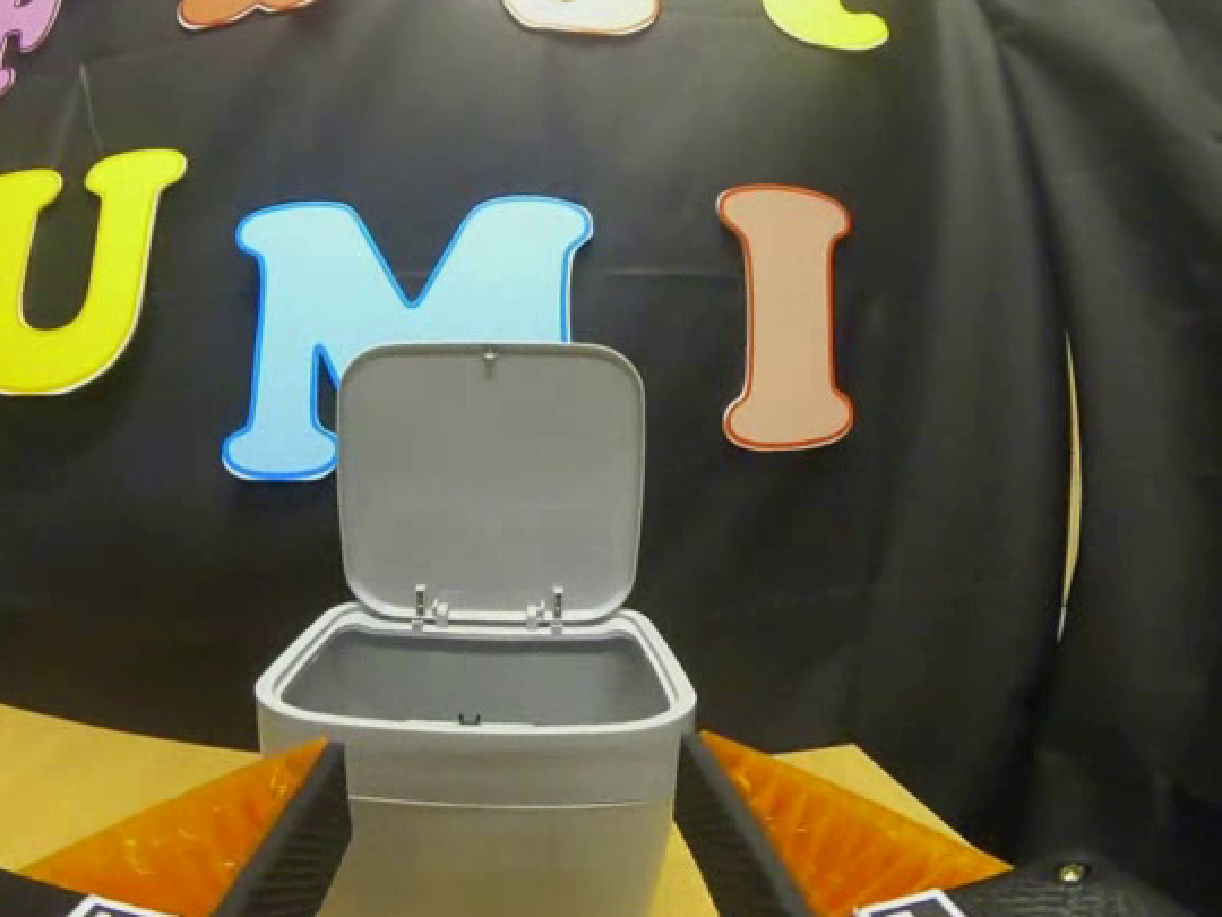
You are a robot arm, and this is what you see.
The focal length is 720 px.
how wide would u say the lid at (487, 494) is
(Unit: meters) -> 0.188 meters
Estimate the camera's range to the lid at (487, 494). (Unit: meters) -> 0.441 meters
